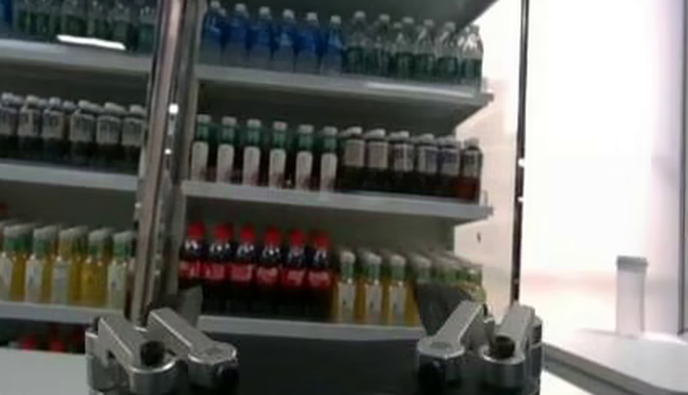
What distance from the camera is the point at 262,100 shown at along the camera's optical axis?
168.4 cm

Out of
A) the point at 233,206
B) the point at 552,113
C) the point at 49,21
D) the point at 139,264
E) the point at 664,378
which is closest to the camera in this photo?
the point at 664,378

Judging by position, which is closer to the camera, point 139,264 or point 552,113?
point 139,264

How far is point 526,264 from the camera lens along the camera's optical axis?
2.150 meters

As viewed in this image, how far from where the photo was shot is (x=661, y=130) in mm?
2279

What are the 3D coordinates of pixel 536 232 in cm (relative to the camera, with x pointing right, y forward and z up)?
(74.4, 216.3, -13.4)

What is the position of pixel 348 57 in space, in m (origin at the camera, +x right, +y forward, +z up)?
(0.008, 1.569, 0.415)

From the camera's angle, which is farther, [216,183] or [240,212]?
[240,212]

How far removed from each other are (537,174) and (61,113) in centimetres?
172.7

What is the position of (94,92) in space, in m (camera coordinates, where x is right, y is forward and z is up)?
(-0.800, 1.626, 0.336)

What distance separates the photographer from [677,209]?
89.73 inches

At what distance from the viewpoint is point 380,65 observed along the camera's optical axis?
5.177ft

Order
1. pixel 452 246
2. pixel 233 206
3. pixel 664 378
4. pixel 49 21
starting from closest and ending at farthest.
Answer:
1. pixel 664 378
2. pixel 49 21
3. pixel 233 206
4. pixel 452 246

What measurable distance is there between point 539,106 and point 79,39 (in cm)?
170.1

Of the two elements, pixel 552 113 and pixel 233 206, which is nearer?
pixel 233 206

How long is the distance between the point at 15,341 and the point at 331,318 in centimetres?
92.2

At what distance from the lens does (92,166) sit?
142.2cm

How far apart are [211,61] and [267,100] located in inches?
9.55

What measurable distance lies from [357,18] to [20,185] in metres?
1.179

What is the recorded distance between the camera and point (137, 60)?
1404mm

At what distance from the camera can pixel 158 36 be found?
1.328 metres

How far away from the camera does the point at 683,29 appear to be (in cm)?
231.2

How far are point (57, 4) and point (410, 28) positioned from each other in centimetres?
102.8
